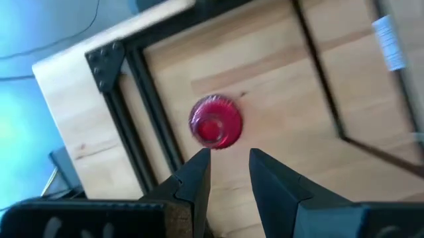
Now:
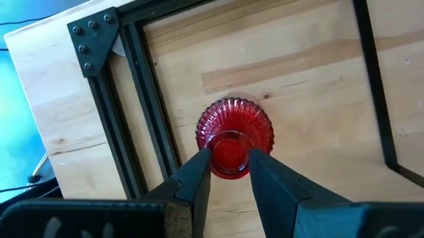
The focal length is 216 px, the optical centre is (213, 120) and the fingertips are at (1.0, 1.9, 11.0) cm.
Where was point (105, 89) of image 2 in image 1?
[117, 101]
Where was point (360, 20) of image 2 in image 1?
[306, 30]
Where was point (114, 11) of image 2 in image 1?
[120, 41]
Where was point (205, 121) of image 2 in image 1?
[193, 114]
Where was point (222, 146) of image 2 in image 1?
[205, 128]
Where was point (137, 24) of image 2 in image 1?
[138, 49]
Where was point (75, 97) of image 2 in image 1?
[92, 110]
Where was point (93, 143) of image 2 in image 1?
[109, 145]
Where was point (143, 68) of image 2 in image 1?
[145, 82]
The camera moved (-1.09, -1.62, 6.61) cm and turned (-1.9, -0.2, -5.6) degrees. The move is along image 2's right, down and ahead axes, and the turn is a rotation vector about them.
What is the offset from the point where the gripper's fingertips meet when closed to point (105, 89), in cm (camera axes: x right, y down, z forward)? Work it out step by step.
Match in image 1: (117, 101)
Lens distortion: small
With the camera's turn undone = (117, 101) rotated by (1.9, 0.2, 5.6) degrees = (120, 85)
Shift in x = 120 - 105 = 15 px
Pixels from centre = 120 - 213 = -93 px
Depth = (focal length * move right - pixels from centre * move ahead) / shift = (216 * (-1.09) - (-93) * 6.61) / 15 = (-235.44 - (-614.73)) / 15 = 379.29 / 15 = 25.3 cm
Right of the camera = (x - centre x) * depth / focal length = (105 - 213) * 25.3 / 216 = -12.7 cm
Down from the camera = (y - centre y) * depth / focal length = (89 - 120) * 25.3 / 216 = -3.6 cm
From the fingertips = (right, down, depth) - fingertips = (-12.7, -3.6, 25.3) - (1.0, 1.9, 11.0) = (-13.7, -5.5, 14.3) cm
Between the fingers? no
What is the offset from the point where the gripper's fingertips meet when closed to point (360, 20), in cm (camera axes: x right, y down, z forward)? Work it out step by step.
Match in image 1: (306, 30)
Lens distortion: small
With the camera's turn undone = (306, 30) rotated by (1.9, 0.2, 5.6) degrees = (317, 31)
Shift in x = 317 - 360 = -43 px
Pixels from centre = 317 - 213 = 104 px
Depth = (focal length * move right - pixels from centre * move ahead) / shift = (216 * (-1.09) - 104 * 6.61) / (-43) = (-235.44 - 687.44) / (-43) = -922.88 / (-43) = 21.5 cm
Right of the camera: about 15.0 cm
Down from the camera: about -10.1 cm
From the fingertips = (right, down, depth) - fingertips = (15.0, -10.1, 21.5) - (1.0, 1.9, 11.0) = (14.0, -12.0, 10.5) cm
Between the fingers? no
